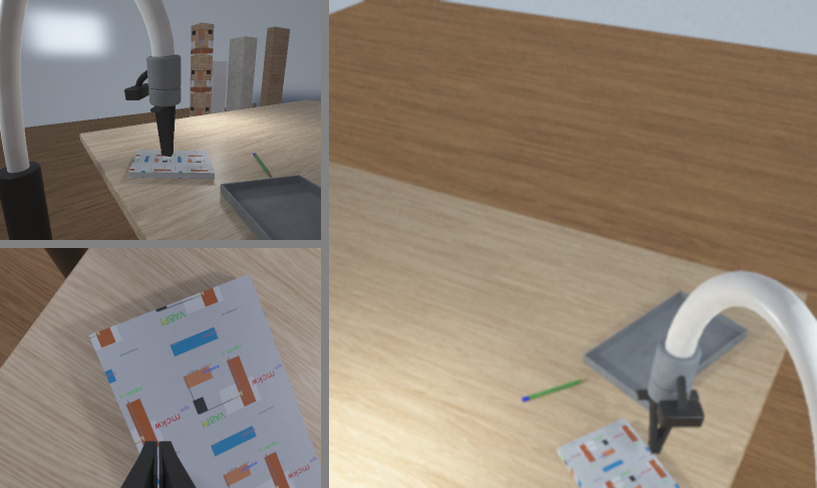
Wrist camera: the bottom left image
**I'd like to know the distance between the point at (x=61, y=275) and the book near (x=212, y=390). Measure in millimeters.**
984

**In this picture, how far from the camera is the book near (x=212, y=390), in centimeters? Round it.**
18

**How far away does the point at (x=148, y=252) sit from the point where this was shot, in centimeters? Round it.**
18

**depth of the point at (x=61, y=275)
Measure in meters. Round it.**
0.94

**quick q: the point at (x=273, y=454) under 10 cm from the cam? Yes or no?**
no

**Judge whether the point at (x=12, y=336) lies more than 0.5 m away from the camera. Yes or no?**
yes

